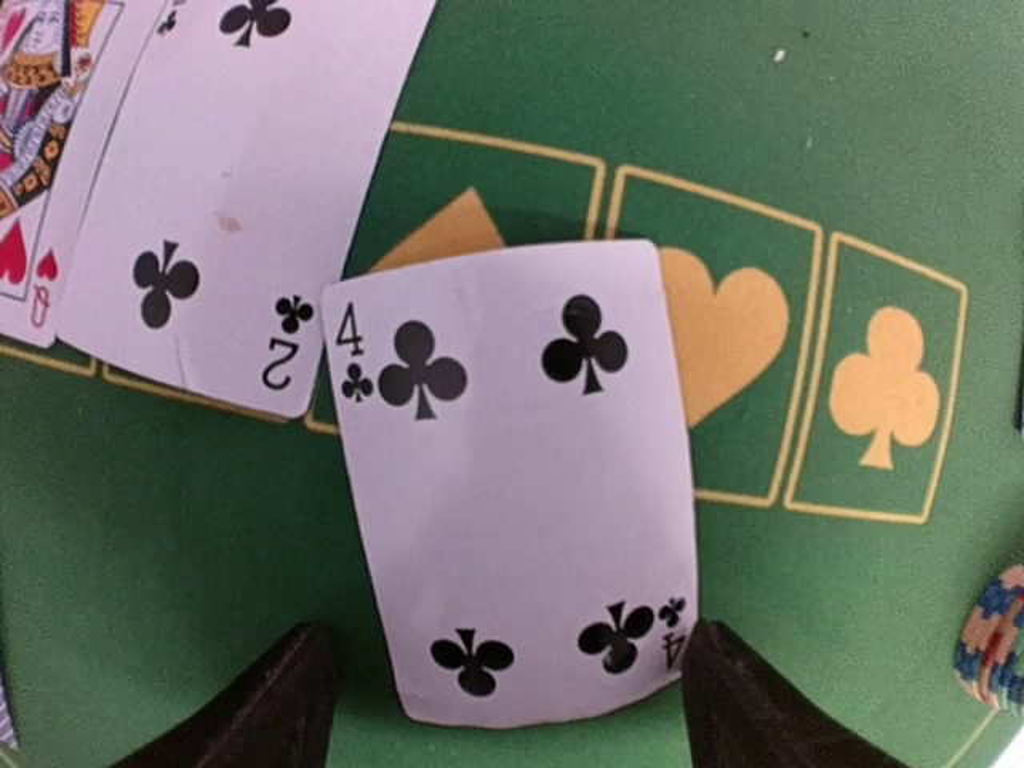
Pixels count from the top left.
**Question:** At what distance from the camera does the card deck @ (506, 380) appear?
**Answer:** Approximately 86 millimeters

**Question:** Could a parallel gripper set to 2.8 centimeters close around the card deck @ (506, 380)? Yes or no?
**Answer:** No

